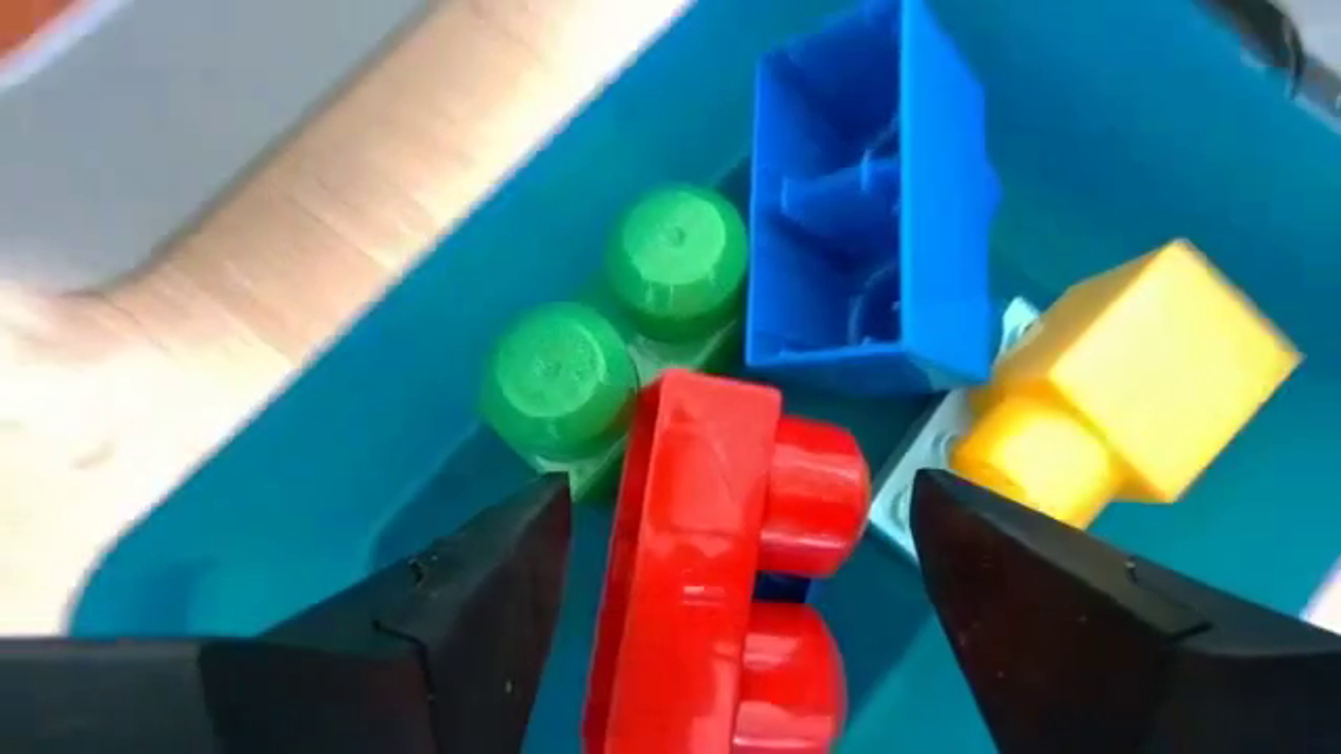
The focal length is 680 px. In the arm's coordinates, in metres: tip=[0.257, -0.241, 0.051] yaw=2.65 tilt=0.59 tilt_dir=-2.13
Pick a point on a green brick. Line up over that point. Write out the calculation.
Green brick: at (608, 344)
Going straight down, the gripper lands at: (736, 497)
Gap right in the picture ≈ -0.021 m
Gap up in the picture ≈ 0.027 m
Picture right, in the arm's axes = (cos(yaw), sin(yaw)) = (cos(2.65), sin(2.65)) = (-0.882, 0.472)
Picture up, in the arm's axes = (-sin(yaw), cos(yaw)) = (-0.472, -0.882)
Move = gap right × picture right + gap up × picture up = -0.021 × (-0.882, 0.472) + 0.027 × (-0.472, -0.882) = (0.006, -0.034) m
Goal = tip + move = (0.257, -0.241) + (0.006, -0.034) = (0.263, -0.275) m
Distance to move = √(0.006² + (-0.034)²) = 0.035 m
Lined up before the move (within 0.02 m)? 0.035 ≥ 0.02, so no
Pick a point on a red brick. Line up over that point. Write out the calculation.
Red brick: at (721, 547)
Going straight down, the gripper lands at: (736, 497)
Gap right in the picture ≈ -0.003 m
Gap up in the picture ≈ -0.007 m
Picture right, in the arm's axes = (cos(yaw), sin(yaw)) = (cos(2.65), sin(2.65)) = (-0.882, 0.472)
Picture up, in the arm's axes = (-sin(yaw), cos(yaw)) = (-0.472, -0.882)
Move = gap right × picture right + gap up × picture up = -0.003 × (-0.882, 0.472) + (-0.007) × (-0.472, -0.882) = (0.006, 0.005) m
Goal = tip + move = (0.257, -0.241) + (0.006, 0.005) = (0.263, -0.236) m
Distance to move = √(0.006² + 0.005²) = 0.008 m
Lined up before the move (within 0.02 m)? 0.008 < 0.02, so yes
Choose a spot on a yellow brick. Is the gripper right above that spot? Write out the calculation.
Yellow brick: at (1119, 388)
Going straight down, the gripper lands at: (736, 497)
Gap right in the picture ≈ 0.065 m
Gap up in the picture ≈ 0.019 m
Picture right, in the arm's axes = (cos(yaw), sin(yaw)) = (cos(2.65), sin(2.65)) = (-0.882, 0.472)
Picture up, in the arm's axes = (-sin(yaw), cos(yaw)) = (-0.472, -0.882)
Move = gap right × picture right + gap up × picture up = 0.065 × (-0.882, 0.472) + 0.019 × (-0.472, -0.882) = (-0.066, 0.014) m
Goal = tip + move = (0.257, -0.241) + (-0.066, 0.014) = (0.191, -0.227) m
Distance to move = √((-0.066)² + 0.014²) = 0.067 m
Lined up (within 0.02 m)? 0.067 ≥ 0.02, so no
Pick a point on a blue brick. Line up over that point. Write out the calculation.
Blue brick: at (860, 210)
Going straight down, the gripper lands at: (736, 497)
Gap right in the picture ≈ 0.023 m
Gap up in the picture ≈ 0.052 m
Picture right, in the arm's axes = (cos(yaw), sin(yaw)) = (cos(2.65), sin(2.65)) = (-0.882, 0.472)
Picture up, in the arm's axes = (-sin(yaw), cos(yaw)) = (-0.472, -0.882)
Move = gap right × picture right + gap up × picture up = 0.023 × (-0.882, 0.472) + 0.052 × (-0.472, -0.882) = (-0.045, -0.035) m
Goal = tip + move = (0.257, -0.241) + (-0.045, -0.035) = (0.212, -0.276) m
Distance to move = √((-0.045)² + (-0.035)²) = 0.057 m
Lined up before the move (within 0.02 m)? 0.057 ≥ 0.02, so no
